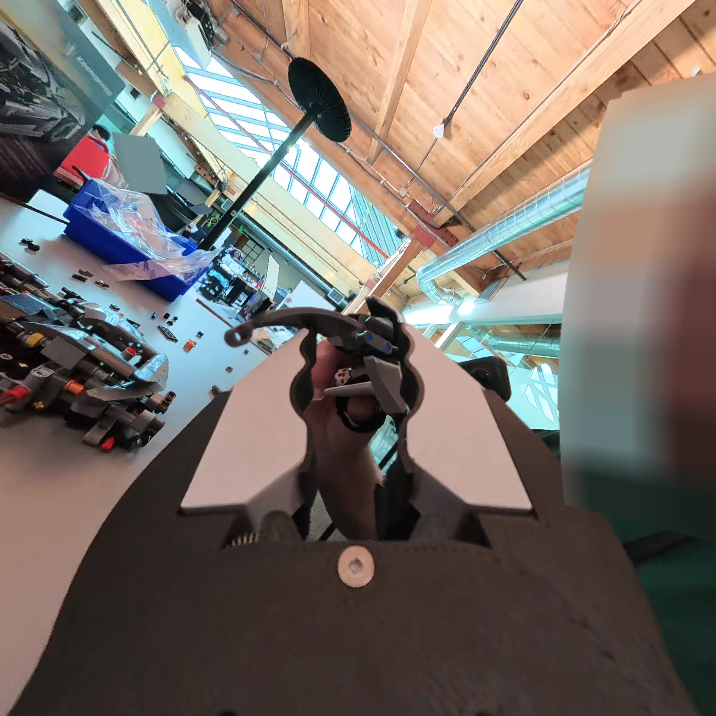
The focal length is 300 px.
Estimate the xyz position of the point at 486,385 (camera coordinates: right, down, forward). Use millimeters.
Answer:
(117, 25, 275)

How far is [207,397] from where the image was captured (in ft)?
1.166

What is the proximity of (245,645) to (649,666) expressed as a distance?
0.186ft

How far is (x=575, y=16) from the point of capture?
1873 mm

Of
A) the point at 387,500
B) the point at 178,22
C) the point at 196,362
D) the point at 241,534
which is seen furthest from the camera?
the point at 178,22

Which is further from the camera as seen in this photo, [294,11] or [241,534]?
[294,11]

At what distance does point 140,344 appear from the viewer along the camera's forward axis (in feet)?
0.772

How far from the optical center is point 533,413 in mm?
3270

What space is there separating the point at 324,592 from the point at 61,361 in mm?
213

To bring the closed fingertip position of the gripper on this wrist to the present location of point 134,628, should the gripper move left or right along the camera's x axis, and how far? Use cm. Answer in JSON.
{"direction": "left", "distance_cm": 3.2}

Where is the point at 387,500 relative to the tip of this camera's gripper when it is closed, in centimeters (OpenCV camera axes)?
(2.9, 16.0, 15.2)

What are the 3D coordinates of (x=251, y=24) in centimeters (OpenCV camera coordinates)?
(-135.9, -425.4, 383.5)

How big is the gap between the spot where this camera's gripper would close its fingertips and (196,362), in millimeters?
355

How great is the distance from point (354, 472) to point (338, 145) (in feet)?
16.141

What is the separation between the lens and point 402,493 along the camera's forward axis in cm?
25.1

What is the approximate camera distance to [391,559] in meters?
0.050

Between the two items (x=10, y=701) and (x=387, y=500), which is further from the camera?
(x=387, y=500)

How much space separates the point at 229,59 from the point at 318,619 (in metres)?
5.688

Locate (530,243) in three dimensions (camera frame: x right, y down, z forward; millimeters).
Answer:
(2169, -1442, 3778)

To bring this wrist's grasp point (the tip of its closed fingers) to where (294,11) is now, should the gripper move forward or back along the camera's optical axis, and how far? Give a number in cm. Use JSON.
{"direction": "forward", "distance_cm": 281.9}

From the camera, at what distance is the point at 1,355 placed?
0.526 feet

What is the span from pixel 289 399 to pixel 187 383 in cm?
31.6

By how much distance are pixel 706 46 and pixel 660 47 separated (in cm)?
20.4

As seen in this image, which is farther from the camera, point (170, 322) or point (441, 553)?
point (170, 322)

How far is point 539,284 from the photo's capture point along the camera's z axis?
3385 millimetres

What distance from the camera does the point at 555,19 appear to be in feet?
6.382

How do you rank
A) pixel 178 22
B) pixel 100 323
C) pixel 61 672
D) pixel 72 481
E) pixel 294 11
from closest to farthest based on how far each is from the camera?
1. pixel 61 672
2. pixel 72 481
3. pixel 100 323
4. pixel 294 11
5. pixel 178 22
